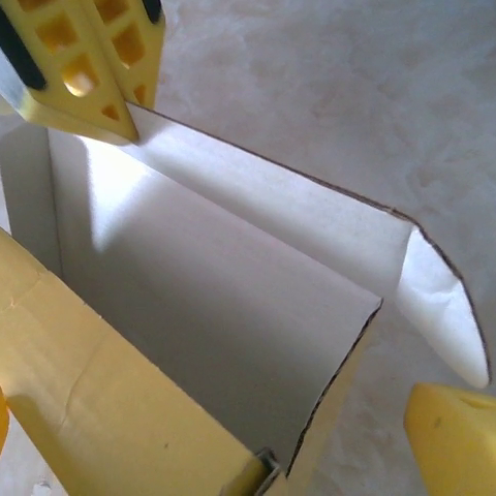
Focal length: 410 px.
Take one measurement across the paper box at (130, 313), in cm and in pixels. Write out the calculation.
Real size ~ 8.7 cm
Endpoints: (9, 395), (322, 185)
Apparent size = sqrt((322 - 9)**2 + (395 - 185)**2) = 377 px
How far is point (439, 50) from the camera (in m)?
0.266
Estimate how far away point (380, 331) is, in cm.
20.4
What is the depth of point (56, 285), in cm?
10.8
